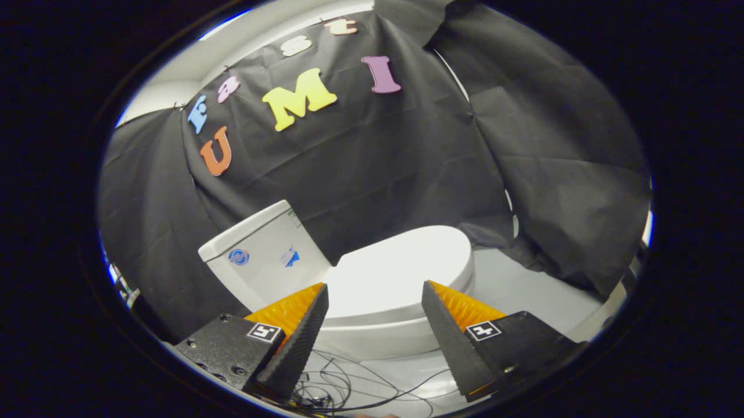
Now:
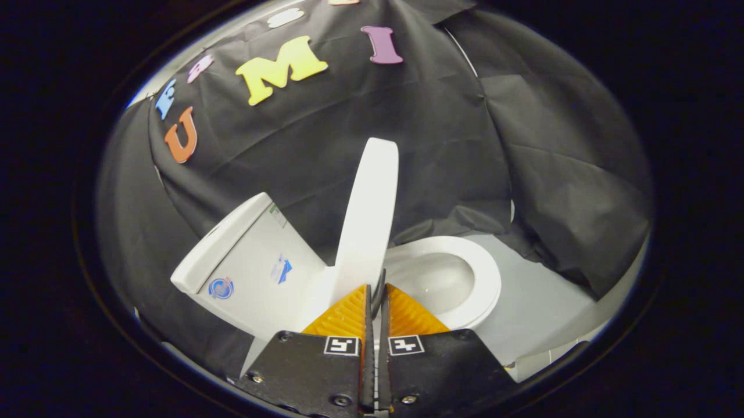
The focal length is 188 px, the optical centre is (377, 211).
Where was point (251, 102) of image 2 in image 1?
[277, 128]
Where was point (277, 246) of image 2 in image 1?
[290, 240]
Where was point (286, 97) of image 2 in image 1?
[305, 126]
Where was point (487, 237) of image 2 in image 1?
[491, 251]
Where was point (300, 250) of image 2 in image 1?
[310, 249]
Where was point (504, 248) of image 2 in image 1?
[507, 261]
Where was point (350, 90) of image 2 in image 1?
[358, 119]
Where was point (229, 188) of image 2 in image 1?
[257, 201]
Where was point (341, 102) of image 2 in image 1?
[351, 130]
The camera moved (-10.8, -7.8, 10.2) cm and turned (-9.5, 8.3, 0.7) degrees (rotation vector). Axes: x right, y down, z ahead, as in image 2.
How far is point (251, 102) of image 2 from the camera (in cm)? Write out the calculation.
Match in image 1: (277, 128)
Lens distortion: too large to triangulate
Depth ≈ 55.9 cm
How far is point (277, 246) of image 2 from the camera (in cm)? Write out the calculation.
Match in image 1: (290, 240)
Lens distortion: too large to triangulate
Depth ≈ 41.4 cm
